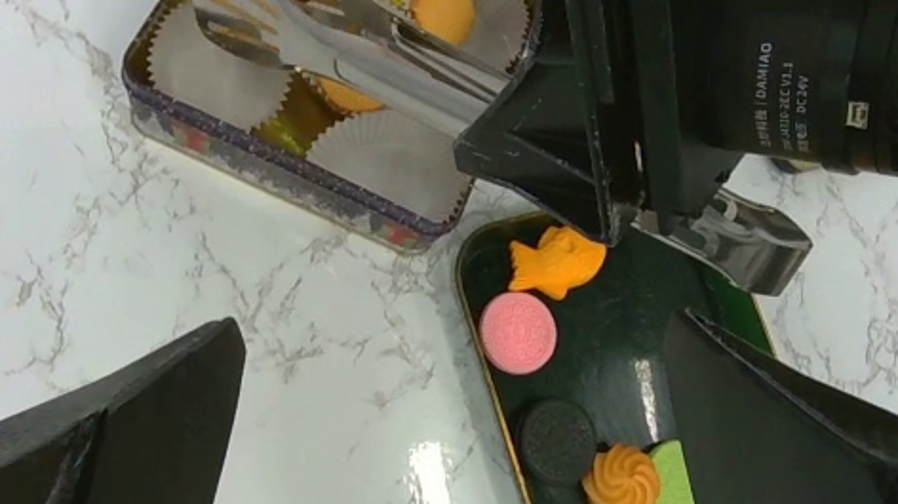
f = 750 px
If the robot moves its gripper to the left, does the gripper head away from the pink cookie near (516, 324)? Return JSON.
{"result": true}

In the camera image, which side of the round orange cookie near (623, 487) is the hand on: right or left? Return JSON.
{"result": "left"}

To get to the pink cookie near (516, 324), does the round orange cookie near (623, 487) need to travel up or down in the frame? Return JSON.
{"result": "up"}

If we drive the gripper forward 3 centimeters, do the fingertips stop short of the point where they'd be even with the round orange cookie near (623, 487)? Return JSON.
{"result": true}

Will the fingertips go beyond the pink cookie near (516, 324) if the gripper is pushed forward 19 centimeters? Return JSON.
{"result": true}

